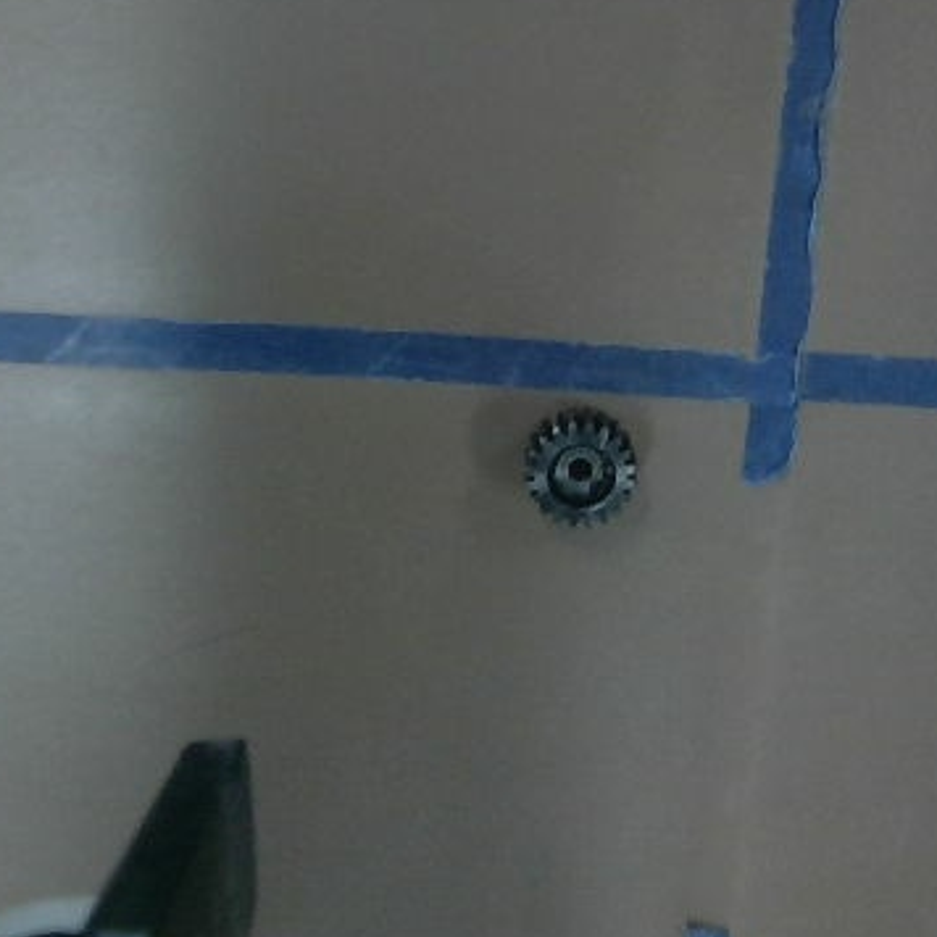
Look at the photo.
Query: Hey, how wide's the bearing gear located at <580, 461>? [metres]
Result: 0.021 metres
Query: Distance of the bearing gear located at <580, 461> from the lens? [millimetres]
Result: 242 millimetres
